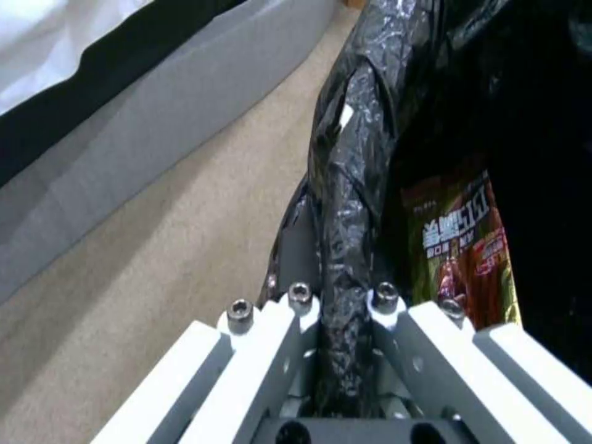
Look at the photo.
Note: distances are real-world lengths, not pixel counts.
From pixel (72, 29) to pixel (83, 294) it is 0.32m.
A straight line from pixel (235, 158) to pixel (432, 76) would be 0.57m long.
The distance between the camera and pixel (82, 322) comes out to 0.47m.
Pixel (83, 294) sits 0.50m from the camera.
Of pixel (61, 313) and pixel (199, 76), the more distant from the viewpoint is pixel (199, 76).
